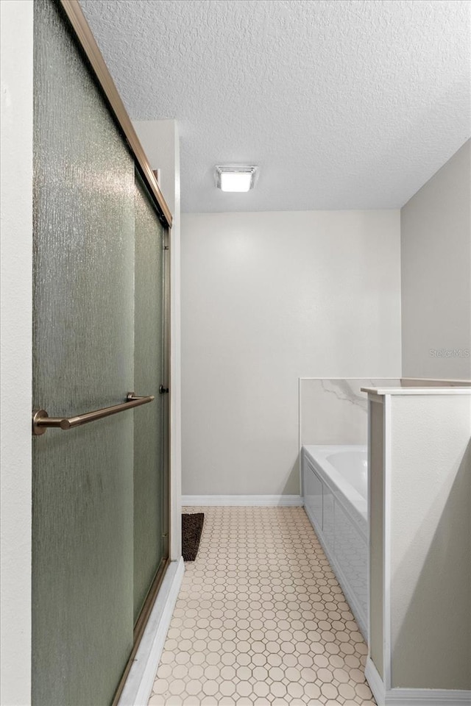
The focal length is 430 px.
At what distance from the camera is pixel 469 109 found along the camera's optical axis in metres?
2.10

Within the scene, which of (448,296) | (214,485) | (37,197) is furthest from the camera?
(214,485)

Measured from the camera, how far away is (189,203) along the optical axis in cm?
325

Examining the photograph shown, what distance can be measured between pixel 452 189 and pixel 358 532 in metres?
2.04

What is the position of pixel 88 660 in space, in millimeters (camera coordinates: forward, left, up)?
(1014, 349, -730)

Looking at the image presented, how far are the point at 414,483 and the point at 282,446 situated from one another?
81.9 inches

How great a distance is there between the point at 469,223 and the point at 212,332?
1.90 meters

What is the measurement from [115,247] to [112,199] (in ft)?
0.44

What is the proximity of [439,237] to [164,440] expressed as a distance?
2.09 m

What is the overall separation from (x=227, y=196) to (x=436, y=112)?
1.46m

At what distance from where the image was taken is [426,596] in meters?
1.35

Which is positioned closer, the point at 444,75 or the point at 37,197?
the point at 37,197

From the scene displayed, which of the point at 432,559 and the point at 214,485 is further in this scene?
the point at 214,485

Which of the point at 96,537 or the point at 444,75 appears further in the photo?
the point at 444,75

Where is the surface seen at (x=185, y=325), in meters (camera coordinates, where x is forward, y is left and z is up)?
(3.42, 0.40, 0.22)

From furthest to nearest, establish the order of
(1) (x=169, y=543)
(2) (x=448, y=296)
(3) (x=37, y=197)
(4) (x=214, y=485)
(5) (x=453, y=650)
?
(4) (x=214, y=485) > (2) (x=448, y=296) > (1) (x=169, y=543) > (5) (x=453, y=650) > (3) (x=37, y=197)

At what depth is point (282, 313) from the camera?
342 cm

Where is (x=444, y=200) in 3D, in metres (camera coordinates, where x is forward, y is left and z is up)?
(2.63, -1.29, 0.94)

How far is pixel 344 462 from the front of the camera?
124 inches

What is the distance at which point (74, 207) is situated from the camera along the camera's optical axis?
37.3 inches

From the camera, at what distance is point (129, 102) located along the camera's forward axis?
2.04 metres

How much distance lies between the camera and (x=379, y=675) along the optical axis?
1.39 m

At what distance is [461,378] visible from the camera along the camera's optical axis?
2432 millimetres
